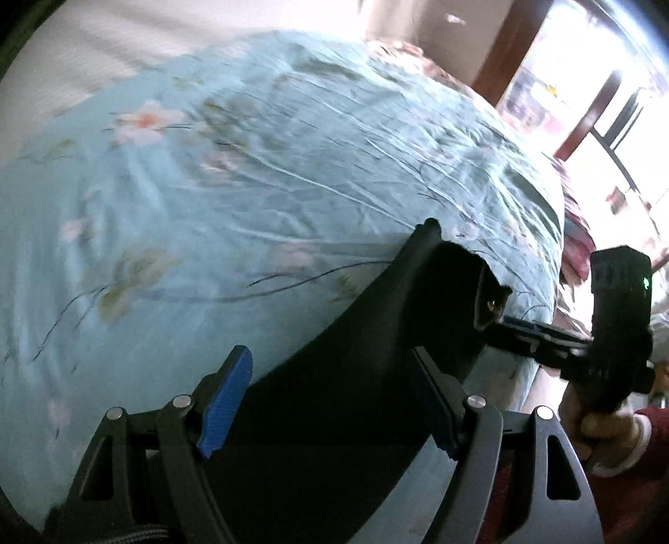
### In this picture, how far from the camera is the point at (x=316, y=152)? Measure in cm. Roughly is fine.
27 cm

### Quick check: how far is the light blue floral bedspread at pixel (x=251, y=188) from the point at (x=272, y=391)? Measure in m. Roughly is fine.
0.19 m

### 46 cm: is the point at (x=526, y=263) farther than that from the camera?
nope

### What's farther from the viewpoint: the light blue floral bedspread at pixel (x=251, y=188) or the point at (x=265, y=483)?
the light blue floral bedspread at pixel (x=251, y=188)

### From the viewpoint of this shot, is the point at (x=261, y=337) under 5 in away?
nope

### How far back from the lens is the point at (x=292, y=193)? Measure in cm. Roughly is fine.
24 cm

